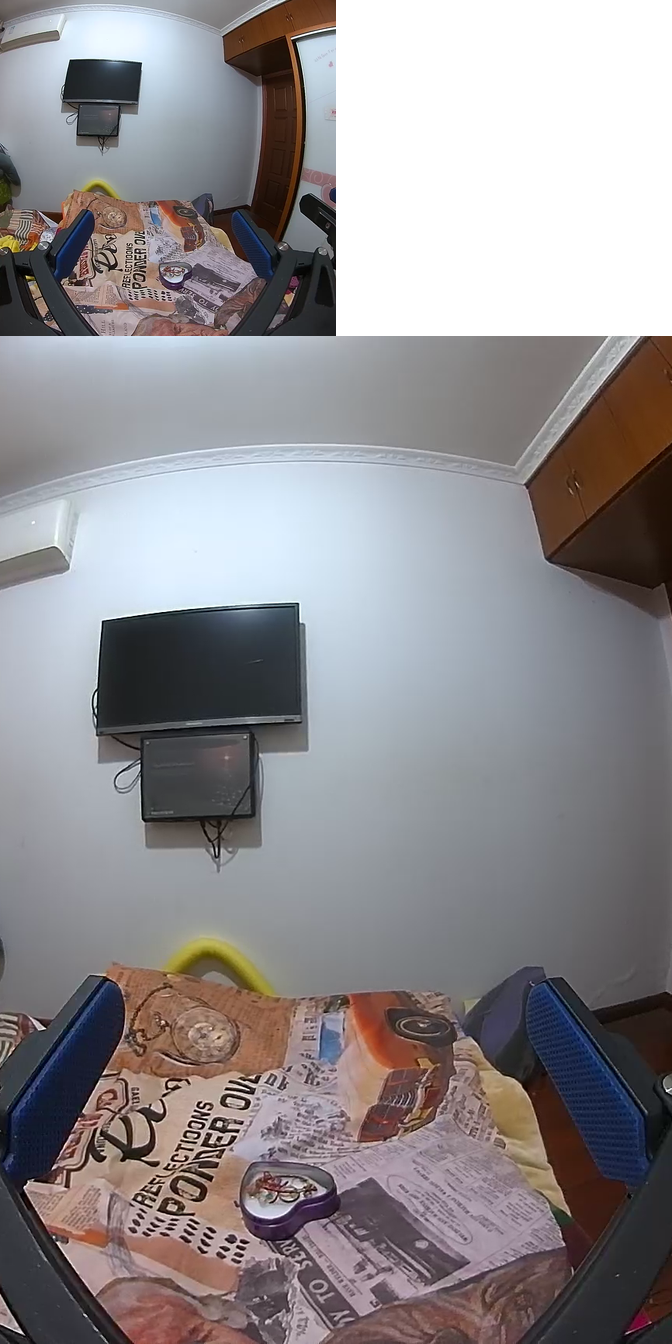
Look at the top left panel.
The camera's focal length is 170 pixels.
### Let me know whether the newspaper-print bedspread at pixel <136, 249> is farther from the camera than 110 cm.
No

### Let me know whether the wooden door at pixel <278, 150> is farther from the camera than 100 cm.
Yes

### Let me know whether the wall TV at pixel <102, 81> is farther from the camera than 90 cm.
Yes

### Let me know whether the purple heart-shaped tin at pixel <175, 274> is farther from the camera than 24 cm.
Yes

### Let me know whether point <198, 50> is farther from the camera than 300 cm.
No

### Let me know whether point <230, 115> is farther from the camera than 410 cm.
No

